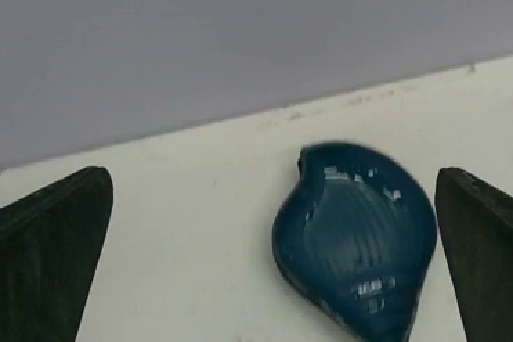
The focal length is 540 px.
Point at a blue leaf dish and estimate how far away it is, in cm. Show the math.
Position in the image: (354, 229)
Endpoints: (332, 318), (377, 152)
Apparent span = √((377 - 332)² + (318 - 152)²) = 172 px
True span ≈ 17.2 cm
Depth = focal length × true span / apparent span = 540 × 17.2 / 172 = 54.0 cm
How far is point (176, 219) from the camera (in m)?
0.56
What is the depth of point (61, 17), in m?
0.44
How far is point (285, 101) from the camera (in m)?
0.64
